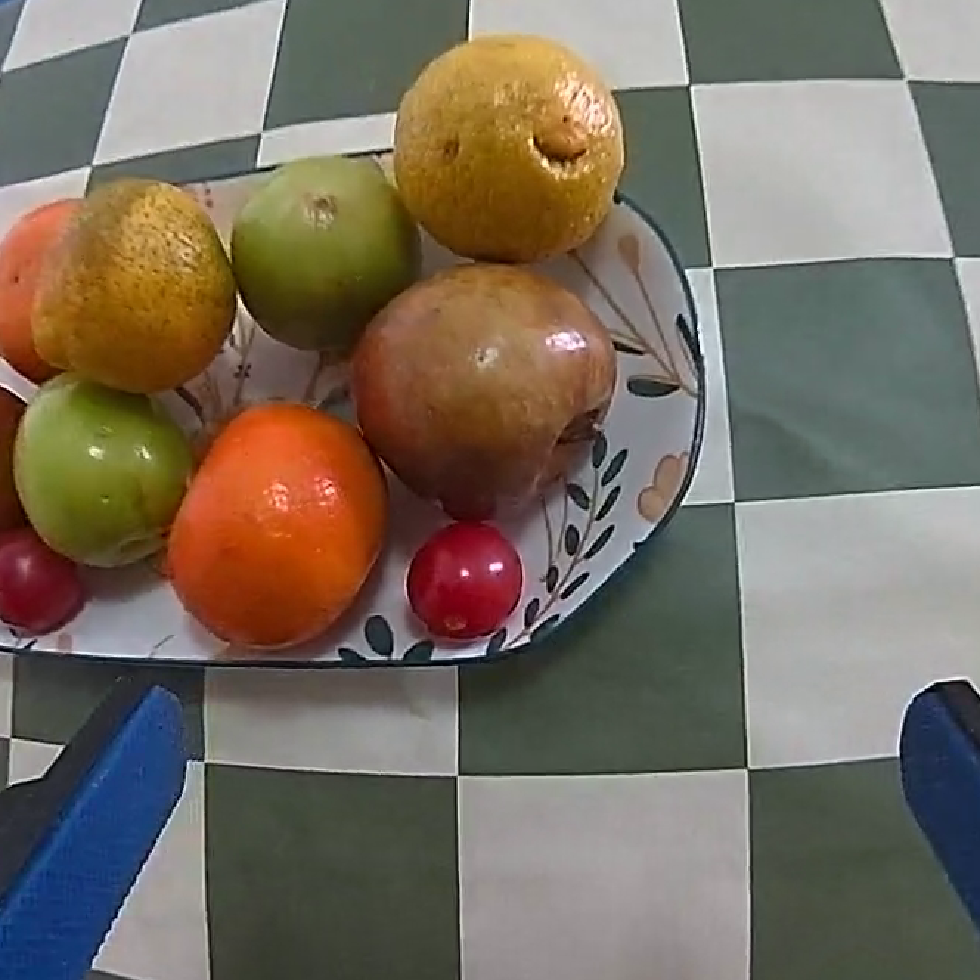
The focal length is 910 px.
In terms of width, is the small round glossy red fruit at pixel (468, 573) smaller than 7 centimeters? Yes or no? yes
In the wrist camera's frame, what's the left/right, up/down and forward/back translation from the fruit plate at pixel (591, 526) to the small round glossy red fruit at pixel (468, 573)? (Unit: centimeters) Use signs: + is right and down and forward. -3.1, 0.9, -2.3
